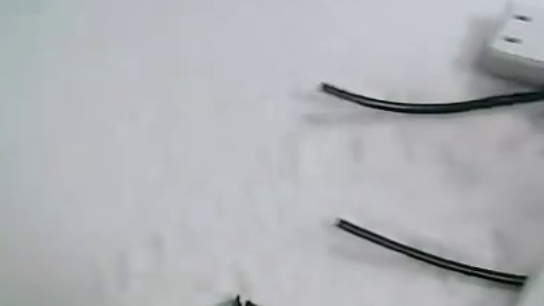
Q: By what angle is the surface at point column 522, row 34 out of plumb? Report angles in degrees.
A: 85 deg
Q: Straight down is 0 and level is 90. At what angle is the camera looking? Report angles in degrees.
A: 24 deg
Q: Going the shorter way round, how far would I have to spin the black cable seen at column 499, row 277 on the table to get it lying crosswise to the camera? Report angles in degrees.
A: 21 deg
